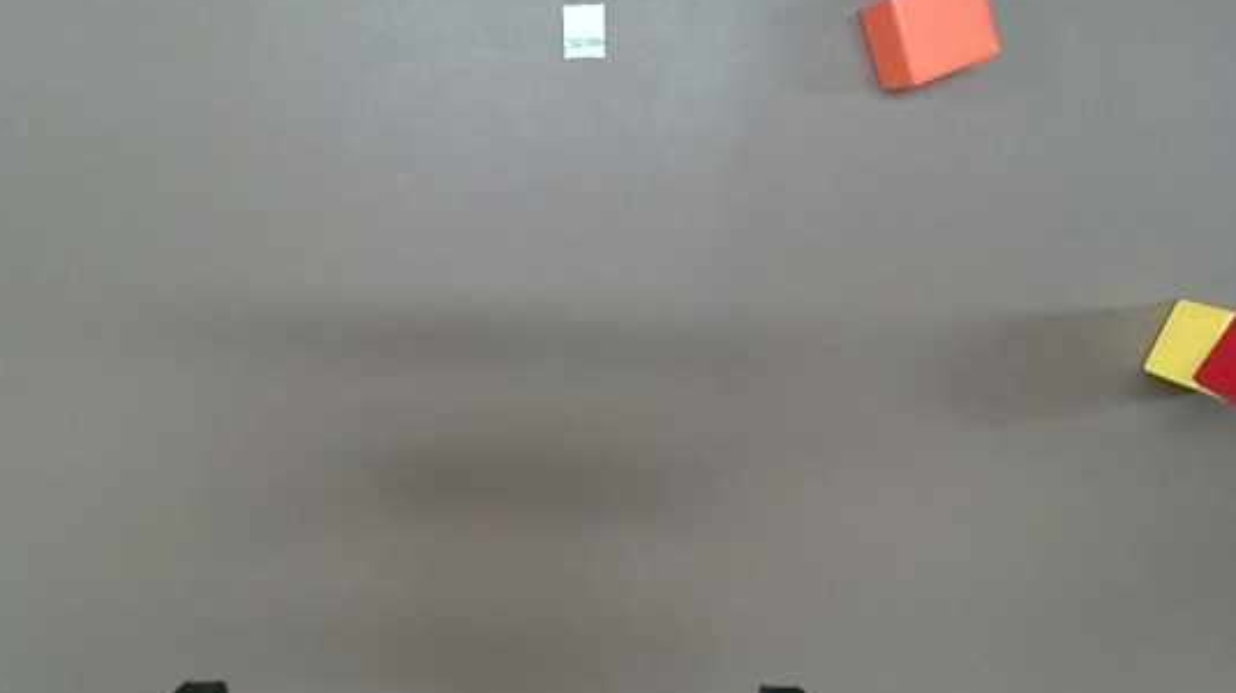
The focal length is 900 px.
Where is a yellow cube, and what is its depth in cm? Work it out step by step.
Position in the image: (1195, 329)
Opposite edges: (1178, 381), (1199, 303)
Span in pixels = sqrt((1199 - 1178)**2 + (381 - 303)**2) = 81 px
Actual span ~ 5.0 cm
Depth = focal length * actual span / span in pixels = 900 * 5.0 / 81 = 55.6 cm
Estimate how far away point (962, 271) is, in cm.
55.6
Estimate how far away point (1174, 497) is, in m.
0.596
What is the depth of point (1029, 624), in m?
0.618
